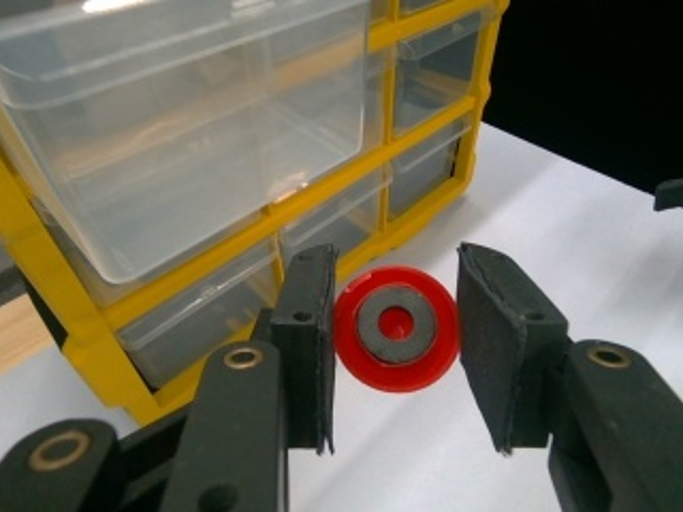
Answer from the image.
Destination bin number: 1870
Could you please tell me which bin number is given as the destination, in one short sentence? The destination bin number is 1870.
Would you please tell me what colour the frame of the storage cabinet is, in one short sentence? The frame of the storage cabinet is yellow.
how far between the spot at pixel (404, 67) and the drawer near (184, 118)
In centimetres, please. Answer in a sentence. They're about 25.0 cm apart.
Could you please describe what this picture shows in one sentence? A dark two-fingered gripper is positioned around a round red object with a grey ring on it, in front of a yellow-framed cabinet with clear drawers on a white surface.
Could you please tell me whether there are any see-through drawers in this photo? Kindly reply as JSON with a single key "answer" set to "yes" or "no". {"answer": "yes"}
